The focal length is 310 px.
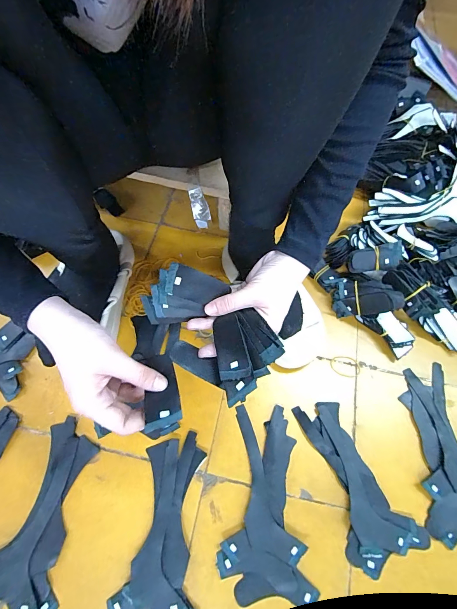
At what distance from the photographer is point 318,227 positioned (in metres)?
0.322

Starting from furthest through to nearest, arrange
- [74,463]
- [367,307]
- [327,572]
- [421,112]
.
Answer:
[421,112], [367,307], [74,463], [327,572]

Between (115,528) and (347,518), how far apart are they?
0.299 meters

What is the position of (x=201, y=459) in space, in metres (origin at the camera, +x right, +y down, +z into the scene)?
(-0.037, 0.216, 0.426)

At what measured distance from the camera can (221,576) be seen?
0.370 meters

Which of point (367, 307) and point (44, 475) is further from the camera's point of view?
point (367, 307)

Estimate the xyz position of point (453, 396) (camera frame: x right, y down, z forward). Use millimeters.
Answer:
(345, 141, 469)

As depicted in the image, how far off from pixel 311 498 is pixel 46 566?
1.107 feet

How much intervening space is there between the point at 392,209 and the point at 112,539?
2.132ft

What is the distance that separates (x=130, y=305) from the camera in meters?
0.525

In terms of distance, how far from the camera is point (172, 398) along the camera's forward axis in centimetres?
28.1

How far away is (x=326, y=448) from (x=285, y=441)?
0.190ft

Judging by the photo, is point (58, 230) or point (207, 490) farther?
point (207, 490)

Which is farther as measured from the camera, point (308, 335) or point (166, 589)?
point (308, 335)

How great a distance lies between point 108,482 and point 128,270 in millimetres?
304

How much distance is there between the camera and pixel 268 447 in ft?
1.428

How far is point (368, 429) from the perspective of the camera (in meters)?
0.448

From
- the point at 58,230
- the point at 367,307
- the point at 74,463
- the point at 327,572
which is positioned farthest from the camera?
the point at 367,307

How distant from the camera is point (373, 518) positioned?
39.0 centimetres

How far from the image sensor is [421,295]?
0.478m

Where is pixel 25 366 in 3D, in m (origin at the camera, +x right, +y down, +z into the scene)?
(-0.314, 0.097, 0.474)

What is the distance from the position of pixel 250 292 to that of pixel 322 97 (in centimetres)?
18.9

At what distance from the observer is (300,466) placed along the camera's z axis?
425 mm
